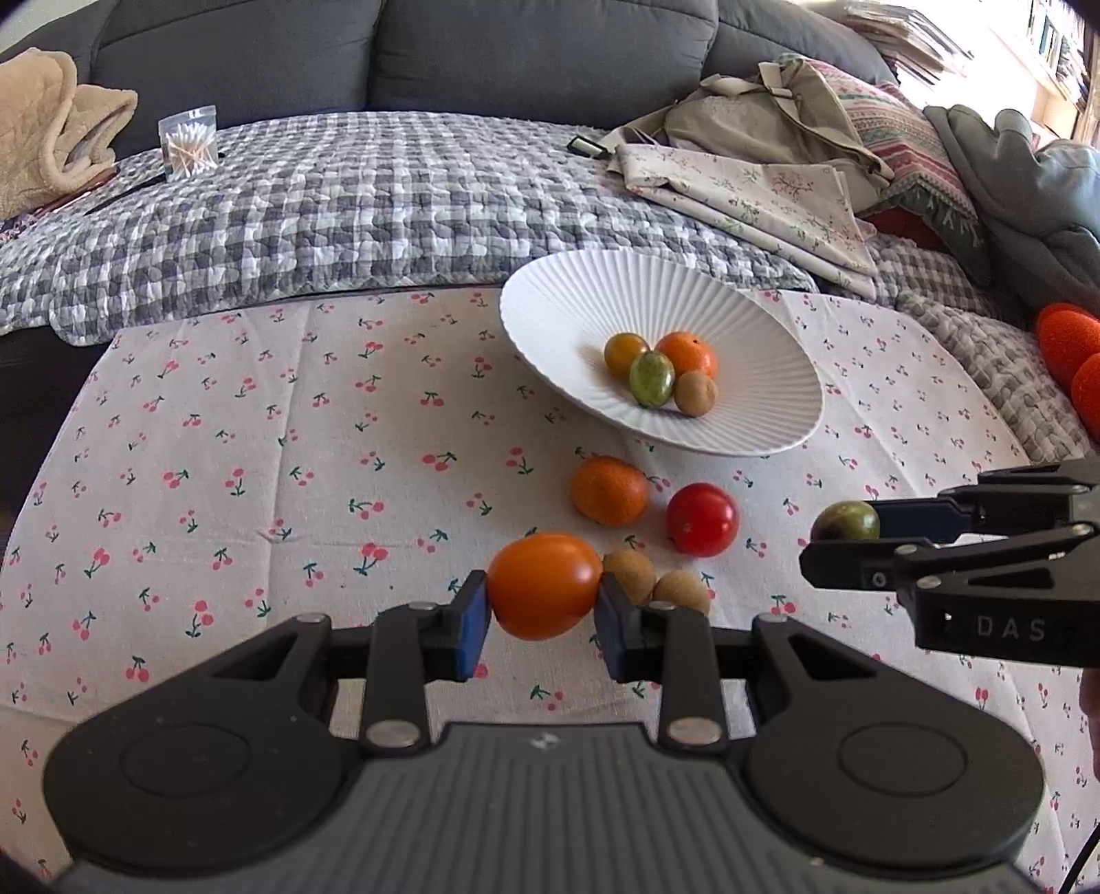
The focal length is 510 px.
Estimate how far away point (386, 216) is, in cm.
36.4
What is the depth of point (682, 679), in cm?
7.5
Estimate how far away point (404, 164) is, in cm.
41.0
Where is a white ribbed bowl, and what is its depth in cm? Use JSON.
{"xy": [567, 302], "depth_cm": 34.1}
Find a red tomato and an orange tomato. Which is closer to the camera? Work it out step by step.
Red tomato: at (700, 516), depth ≈ 23.5 cm
Orange tomato: at (544, 578), depth ≈ 14.3 cm
Depths: 14.3 < 23.5
Closer to the camera: orange tomato
